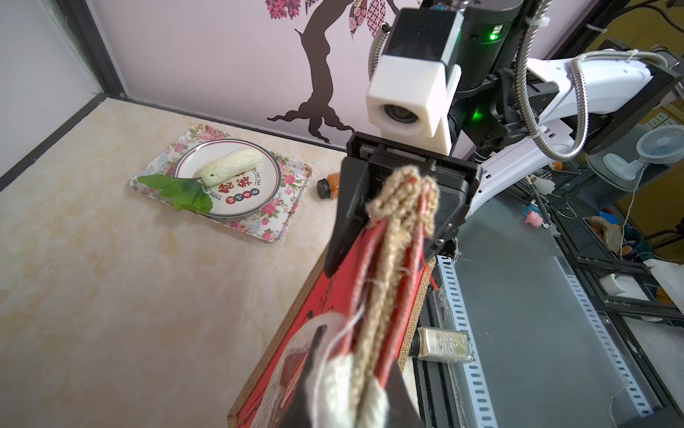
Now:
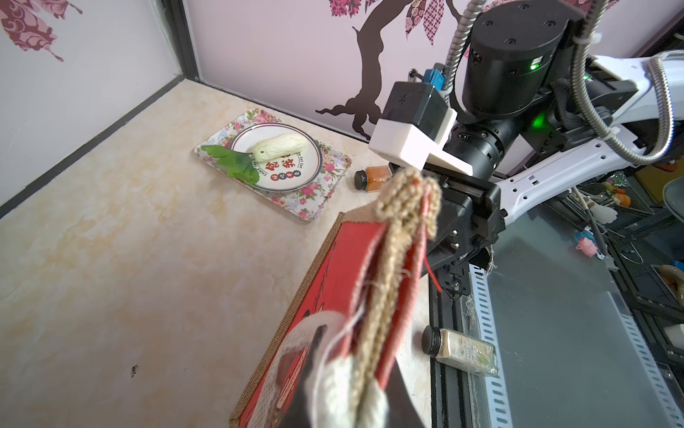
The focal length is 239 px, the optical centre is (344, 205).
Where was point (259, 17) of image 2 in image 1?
[188, 23]
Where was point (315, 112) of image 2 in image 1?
[266, 120]
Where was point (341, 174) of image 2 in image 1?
[302, 185]
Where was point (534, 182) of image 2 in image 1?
[487, 176]
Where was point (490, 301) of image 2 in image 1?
[459, 288]
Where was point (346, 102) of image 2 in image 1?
[299, 106]
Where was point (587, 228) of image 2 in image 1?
[532, 201]
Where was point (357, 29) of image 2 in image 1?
[300, 31]
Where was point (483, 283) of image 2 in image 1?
[451, 271]
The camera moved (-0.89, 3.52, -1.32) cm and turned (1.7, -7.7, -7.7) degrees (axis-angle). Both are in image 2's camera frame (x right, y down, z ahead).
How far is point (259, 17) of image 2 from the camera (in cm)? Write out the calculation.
In image 1: (188, 23)
Lens distortion: small, but non-square pixels can throw off triangulation
Estimated depth ≈ 57.7 cm
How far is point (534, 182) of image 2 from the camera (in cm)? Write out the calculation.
In image 1: (487, 176)
Lens distortion: small
With the camera's turn undone = (487, 176) rotated by (-1.7, 7.7, 7.7) degrees = (537, 204)
Disparity in y = 204 - 182 = 22 px
Pixels from centre = 204 - 205 = -1 px
Depth = (focal length * move down - pixels from centre * move ahead) / disparity = (239 * 3.52 - (-1) * (-1.32)) / 22 = (841.28 - 1.32) / 22 = 839.96 / 22 = 38.2 cm
